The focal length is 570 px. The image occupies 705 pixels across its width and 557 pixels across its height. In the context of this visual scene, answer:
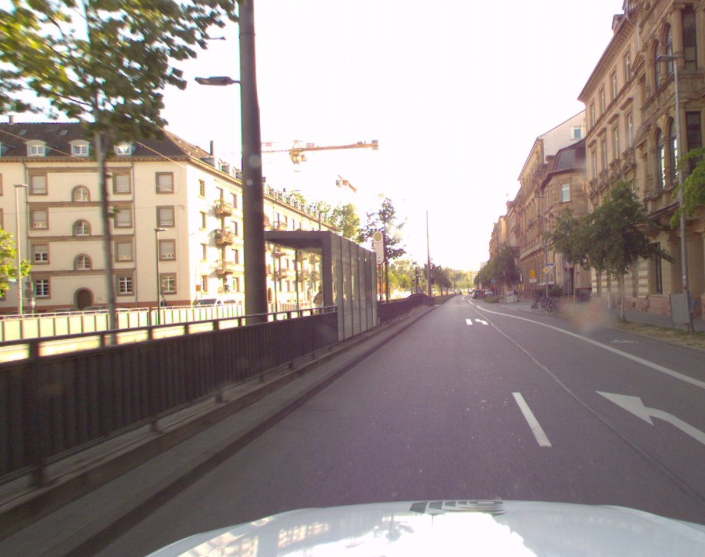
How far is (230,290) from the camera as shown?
6635 cm

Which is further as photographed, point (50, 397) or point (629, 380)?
point (629, 380)

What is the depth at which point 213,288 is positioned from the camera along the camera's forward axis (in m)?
62.2

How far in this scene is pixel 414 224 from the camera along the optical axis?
2604 cm

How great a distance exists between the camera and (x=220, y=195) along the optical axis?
65522 millimetres

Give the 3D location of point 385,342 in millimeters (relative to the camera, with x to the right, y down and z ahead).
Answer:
(1074, 1838, 16623)

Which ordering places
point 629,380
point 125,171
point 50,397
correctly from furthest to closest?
point 125,171, point 629,380, point 50,397

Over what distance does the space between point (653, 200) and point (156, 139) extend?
23.2 m

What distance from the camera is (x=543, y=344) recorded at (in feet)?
51.3

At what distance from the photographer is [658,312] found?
2576 cm

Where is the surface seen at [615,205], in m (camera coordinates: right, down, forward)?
(10.82, -2.97, 21.82)

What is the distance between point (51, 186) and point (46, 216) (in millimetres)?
2782

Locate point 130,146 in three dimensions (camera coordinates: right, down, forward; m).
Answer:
(-2.20, -1.34, 6.35)

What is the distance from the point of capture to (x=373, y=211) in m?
26.4

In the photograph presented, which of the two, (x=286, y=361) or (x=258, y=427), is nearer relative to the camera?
(x=258, y=427)

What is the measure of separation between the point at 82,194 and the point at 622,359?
56221 mm

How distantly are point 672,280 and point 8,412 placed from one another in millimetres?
25622

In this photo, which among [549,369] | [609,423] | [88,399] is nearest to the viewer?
[88,399]

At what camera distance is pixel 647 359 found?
457 inches

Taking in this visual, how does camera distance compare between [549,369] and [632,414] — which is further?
[549,369]

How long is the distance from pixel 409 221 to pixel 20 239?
4542 cm

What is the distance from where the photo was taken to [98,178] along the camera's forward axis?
635 centimetres

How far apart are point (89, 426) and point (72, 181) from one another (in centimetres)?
5895
